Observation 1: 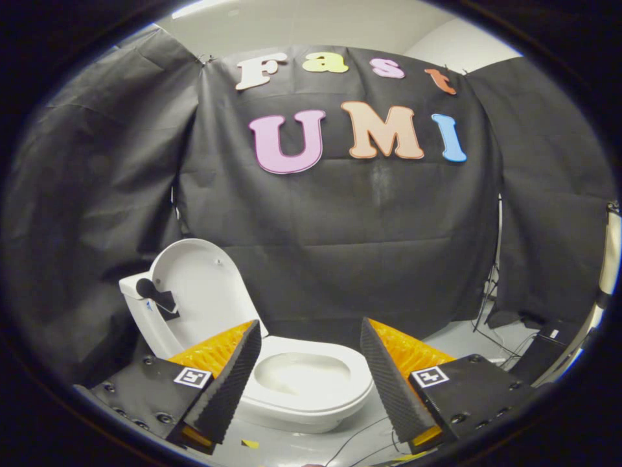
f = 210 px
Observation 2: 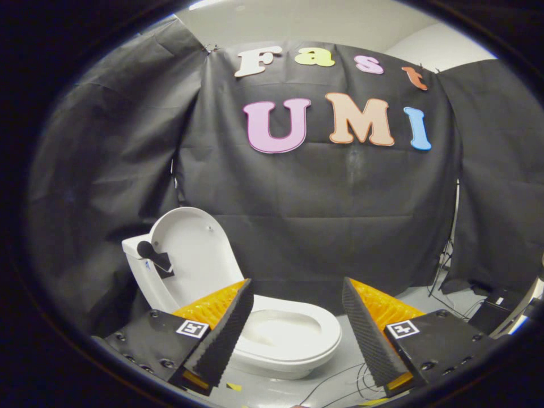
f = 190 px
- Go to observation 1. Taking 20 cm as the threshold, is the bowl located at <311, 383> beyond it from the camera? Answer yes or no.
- Yes.
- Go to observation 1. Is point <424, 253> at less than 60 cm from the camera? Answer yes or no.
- No.
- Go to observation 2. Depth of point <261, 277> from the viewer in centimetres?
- Roughly 85.0 cm.
